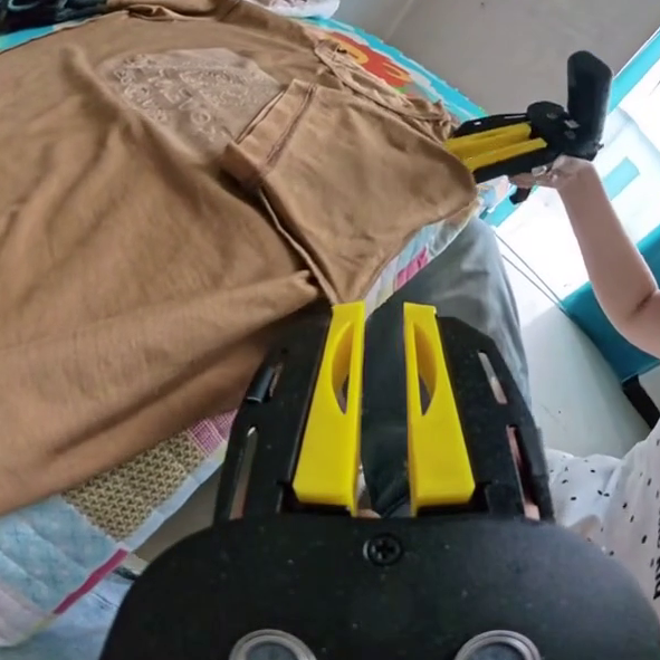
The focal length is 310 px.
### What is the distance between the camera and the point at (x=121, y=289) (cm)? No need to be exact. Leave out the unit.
16

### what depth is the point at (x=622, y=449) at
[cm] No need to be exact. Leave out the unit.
145

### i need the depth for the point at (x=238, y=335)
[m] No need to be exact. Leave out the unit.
0.18

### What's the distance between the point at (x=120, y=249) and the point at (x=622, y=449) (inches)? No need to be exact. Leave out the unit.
103

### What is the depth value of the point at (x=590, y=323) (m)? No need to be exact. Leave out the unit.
1.92

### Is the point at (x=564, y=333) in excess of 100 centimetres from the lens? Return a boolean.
True

